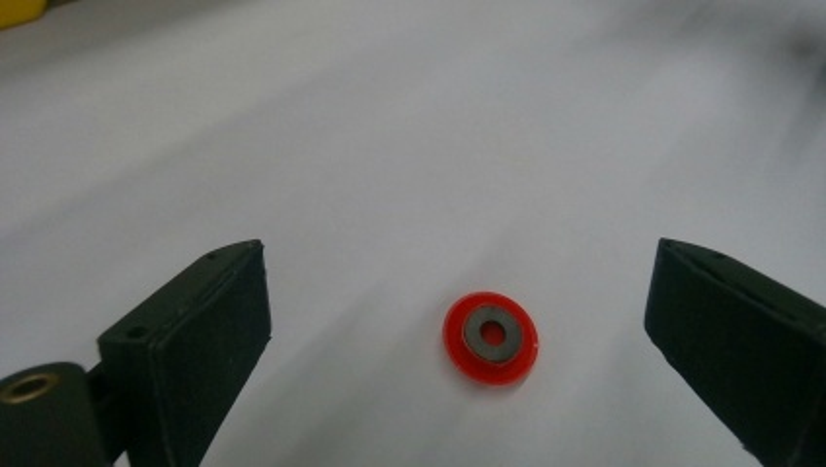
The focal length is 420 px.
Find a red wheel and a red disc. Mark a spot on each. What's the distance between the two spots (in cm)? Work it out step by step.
Red wheel: at (489, 331), depth ≈ 13.2 cm
Red disc: at (486, 372), depth ≈ 12.6 cm
Gap in the image plane ≈ 1.1 cm
Depth gap = 13.2 - 12.6 = 0.6 cm
Straight-line distance = √(gap in the image plane² + depth gap²) = √(1.1² + 0.6²) = 1.3 cm
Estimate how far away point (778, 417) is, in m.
0.065
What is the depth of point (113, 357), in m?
0.057
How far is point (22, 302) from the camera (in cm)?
12.5
